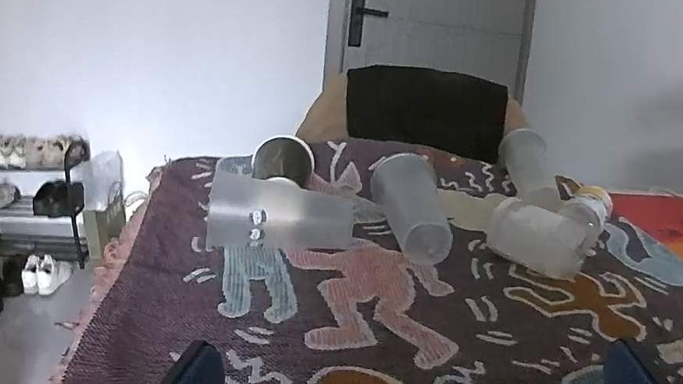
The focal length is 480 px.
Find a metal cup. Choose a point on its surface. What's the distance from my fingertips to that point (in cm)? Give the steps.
Where the fingertips would meet: pixel (410, 334), depth ≈ 13.1 cm
Metal cup: pixel (281, 160), depth ≈ 57.7 cm
Forward = object depth - fingertip depth = 57.7 - 13.1 = 44.6 cm
Right of the fingertips ≈ -16.0 cm
Down from the fingertips ≈ -9.5 cm
Straight-line distance = √(forward² + right² + down²) = √(44.6² + (-16.0)² + (-9.5)²) = 48.3 cm
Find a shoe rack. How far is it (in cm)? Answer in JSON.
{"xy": [22, 193], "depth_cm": 163.7}
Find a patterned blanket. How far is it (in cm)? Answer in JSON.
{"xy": [380, 333], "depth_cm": 38.7}
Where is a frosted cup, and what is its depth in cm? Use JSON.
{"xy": [277, 217], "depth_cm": 48.0}
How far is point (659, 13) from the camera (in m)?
1.226
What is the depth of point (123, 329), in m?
0.319
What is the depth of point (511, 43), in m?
2.025
